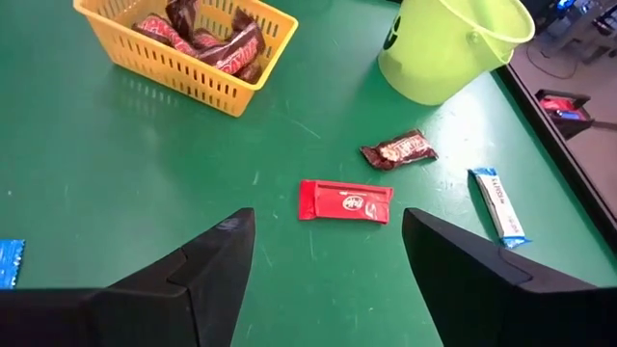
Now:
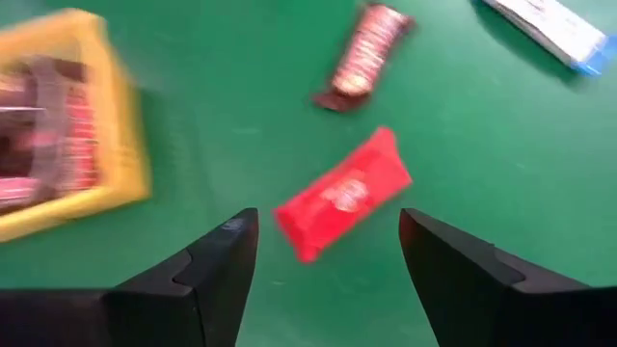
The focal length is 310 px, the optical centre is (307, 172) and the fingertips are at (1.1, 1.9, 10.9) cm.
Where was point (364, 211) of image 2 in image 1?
[355, 215]
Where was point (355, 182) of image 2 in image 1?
[361, 199]
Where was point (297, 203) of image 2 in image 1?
[321, 184]
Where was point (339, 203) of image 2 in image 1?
[345, 202]
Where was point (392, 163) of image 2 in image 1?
[385, 206]
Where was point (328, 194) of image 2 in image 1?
[342, 193]
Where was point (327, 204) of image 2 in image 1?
[338, 197]
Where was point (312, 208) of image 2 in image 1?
[329, 192]
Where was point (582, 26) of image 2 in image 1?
[516, 223]
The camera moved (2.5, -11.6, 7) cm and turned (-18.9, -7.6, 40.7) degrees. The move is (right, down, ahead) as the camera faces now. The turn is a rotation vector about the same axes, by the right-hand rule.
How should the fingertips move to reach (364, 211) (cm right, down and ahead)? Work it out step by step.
Match in image 1: (355, 215)
Lens distortion: small
Corrected for the turn = (355, 215) rotated by (18.9, 7.6, -40.7) degrees = (378, 60)
Disparity in y = 60 - 211 = -151 px
Pixels from centre = 60 - 172 = -112 px
Depth = (focal length · move down - pixels from centre · move ahead) / disparity = (310 · (-11.6) - (-112) · 7) / (-151) = (-3596 - (-784)) / (-151) = -2812 / (-151) = 18.6 cm
Right of the camera = (x - centre x) · depth / focal length = (364 - 307) · 18.6 / 310 = 3.4 cm
Down from the camera = (y - centre y) · depth / focal length = (211 - 172) · 18.6 / 310 = 2.3 cm
From the fingertips = (right, down, depth) - fingertips = (3.4, 2.3, 18.6) - (1.1, 1.9, 10.9) = (2.3, 0.4, 7.7) cm
Between the fingers? no
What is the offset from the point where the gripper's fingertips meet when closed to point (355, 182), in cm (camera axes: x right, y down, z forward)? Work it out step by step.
Match in image 1: (361, 199)
Lens distortion: small
Corrected for the turn = (361, 199) rotated by (18.9, 7.6, -40.7) degrees = (373, 42)
Disparity in y = 42 - 182 = -140 px
Pixels from centre = 42 - 172 = -130 px
Depth = (focal length · move down - pixels from centre · move ahead) / disparity = (310 · (-11.6) - (-130) · 7) / (-140) = (-3596 - (-910)) / (-140) = -2686 / (-140) = 19.2 cm
Right of the camera = (x - centre x) · depth / focal length = (355 - 307) · 19.2 / 310 = 3.0 cm
Down from the camera = (y - centre y) · depth / focal length = (182 - 172) · 19.2 / 310 = 0.6 cm
From the fingertips = (right, down, depth) - fingertips = (3.0, 0.6, 19.2) - (1.1, 1.9, 10.9) = (1.9, -1.3, 8.3) cm
Between the fingers? no
